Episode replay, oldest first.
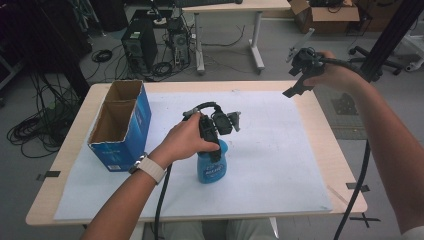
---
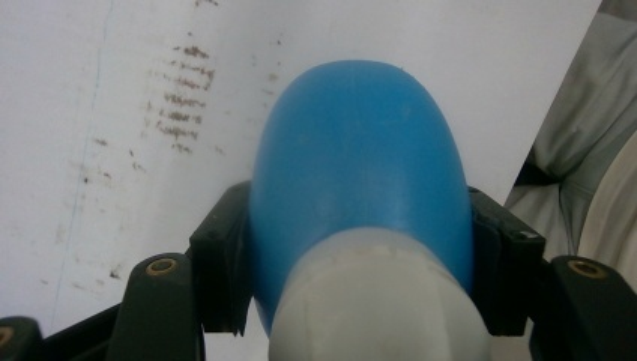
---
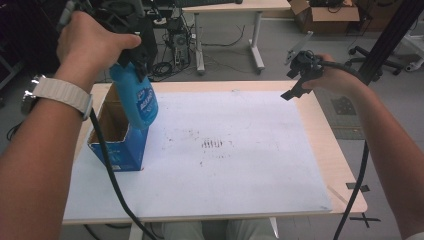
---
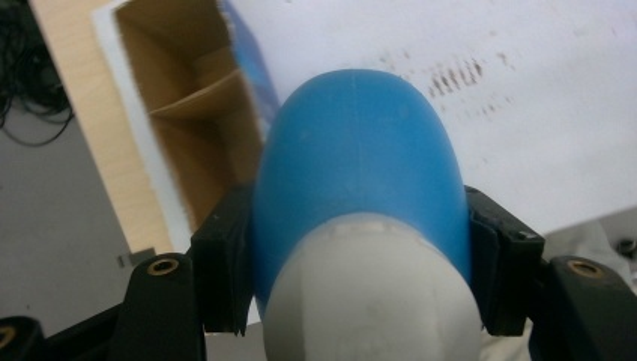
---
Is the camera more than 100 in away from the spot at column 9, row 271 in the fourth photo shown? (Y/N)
N

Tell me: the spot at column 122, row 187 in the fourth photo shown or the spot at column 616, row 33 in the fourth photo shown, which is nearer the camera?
spot at column 616, row 33 in the fourth photo shown

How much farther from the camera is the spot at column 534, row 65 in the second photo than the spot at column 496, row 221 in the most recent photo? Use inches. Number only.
5.2

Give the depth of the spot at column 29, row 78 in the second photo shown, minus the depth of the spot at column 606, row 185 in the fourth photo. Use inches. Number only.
-7.9

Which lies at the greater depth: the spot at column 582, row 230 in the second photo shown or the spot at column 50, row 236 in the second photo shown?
spot at column 582, row 230 in the second photo shown

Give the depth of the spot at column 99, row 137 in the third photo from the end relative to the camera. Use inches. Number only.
9.1

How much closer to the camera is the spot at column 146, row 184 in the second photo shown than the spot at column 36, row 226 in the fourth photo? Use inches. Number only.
39.6

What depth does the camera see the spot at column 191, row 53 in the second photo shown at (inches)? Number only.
8.6

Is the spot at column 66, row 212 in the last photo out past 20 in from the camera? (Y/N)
Y

